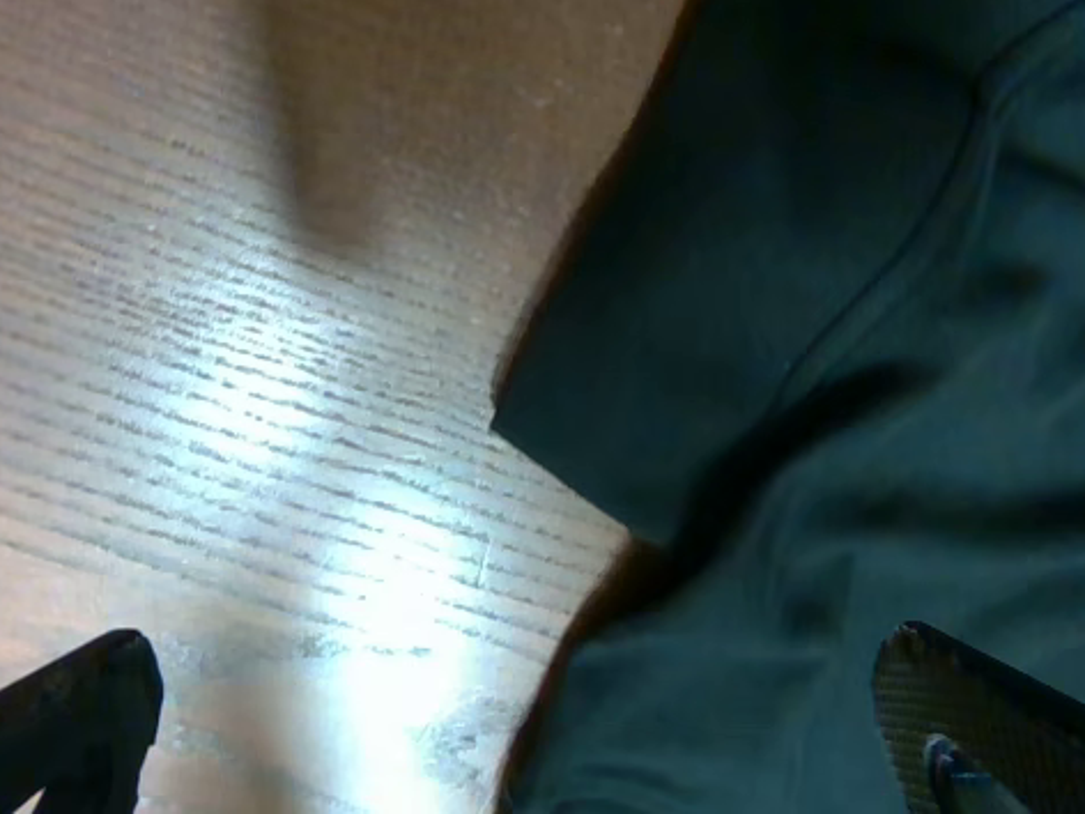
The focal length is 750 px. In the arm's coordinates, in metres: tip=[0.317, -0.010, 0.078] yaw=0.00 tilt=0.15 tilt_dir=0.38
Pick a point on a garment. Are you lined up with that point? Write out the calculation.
Garment: at (876, 375)
Spot straight below the gripper: (461, 395)
Offset right in the picture ≈ 0.105 m
Offset up in the picture ≈ 0.002 m
Picture right, in the arm's axes = (cos(yaw), sin(yaw)) = (cos(0.00), sin(0.00)) = (1.000, 0.000)
Picture up, in the arm's axes = (-sin(yaw), cos(yaw)) = (0.000, 1.000)
Move = offset right * picture right + offset up * picture up = 0.105 * (1.000, 0.000) + 0.002 * (0.000, 1.000) = (0.105, 0.002) m
Goal = tip + move = (0.317, -0.010) + (0.105, 0.002) = (0.422, -0.008) m
Length of the move = sqrt(0.105^2 + 0.002^2) = 0.105 m
Lined up (within 0.02 m)? 0.105 >= 0.02, so no
